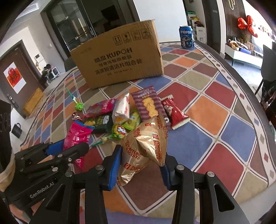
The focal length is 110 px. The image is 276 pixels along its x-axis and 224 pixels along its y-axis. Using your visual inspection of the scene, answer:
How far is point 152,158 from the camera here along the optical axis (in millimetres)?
80

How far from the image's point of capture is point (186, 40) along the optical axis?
0.330 m

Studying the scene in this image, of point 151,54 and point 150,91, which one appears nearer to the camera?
point 150,91

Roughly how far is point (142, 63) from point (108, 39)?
10.3 cm

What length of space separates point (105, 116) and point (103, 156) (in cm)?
7.6

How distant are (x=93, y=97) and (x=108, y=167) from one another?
0.258 meters

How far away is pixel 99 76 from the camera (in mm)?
270

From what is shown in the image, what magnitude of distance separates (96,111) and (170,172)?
0.188 meters

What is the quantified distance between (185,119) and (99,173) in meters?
0.142

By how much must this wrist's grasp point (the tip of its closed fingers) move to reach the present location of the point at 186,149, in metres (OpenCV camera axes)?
(0.065, 0.008, 0.006)

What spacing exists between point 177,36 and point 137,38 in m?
1.345

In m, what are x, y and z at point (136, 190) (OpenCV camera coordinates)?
(-0.003, 0.094, 0.115)

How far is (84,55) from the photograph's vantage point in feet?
0.702

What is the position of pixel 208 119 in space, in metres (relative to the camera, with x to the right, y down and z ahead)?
(0.117, 0.001, 0.155)

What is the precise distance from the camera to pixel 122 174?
0.318 feet

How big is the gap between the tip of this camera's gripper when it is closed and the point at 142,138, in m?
0.043

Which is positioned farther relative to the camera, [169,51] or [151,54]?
[169,51]

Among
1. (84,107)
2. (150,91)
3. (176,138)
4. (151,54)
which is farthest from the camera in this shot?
(84,107)

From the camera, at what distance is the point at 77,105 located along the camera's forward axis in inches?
9.91

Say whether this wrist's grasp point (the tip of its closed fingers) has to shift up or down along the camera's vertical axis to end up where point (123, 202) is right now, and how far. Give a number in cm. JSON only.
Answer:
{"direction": "down", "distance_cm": 7.4}

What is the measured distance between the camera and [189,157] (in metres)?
0.126

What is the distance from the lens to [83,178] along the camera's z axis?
6.3cm

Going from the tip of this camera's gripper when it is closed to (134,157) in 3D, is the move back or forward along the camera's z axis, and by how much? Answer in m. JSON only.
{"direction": "back", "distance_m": 0.034}

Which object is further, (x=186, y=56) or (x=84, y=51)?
(x=186, y=56)

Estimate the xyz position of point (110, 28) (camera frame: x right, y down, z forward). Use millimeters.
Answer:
(-928, -2913, 2445)

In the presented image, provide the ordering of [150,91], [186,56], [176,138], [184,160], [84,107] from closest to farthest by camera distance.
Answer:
[184,160]
[176,138]
[150,91]
[84,107]
[186,56]

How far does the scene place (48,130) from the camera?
0.272m
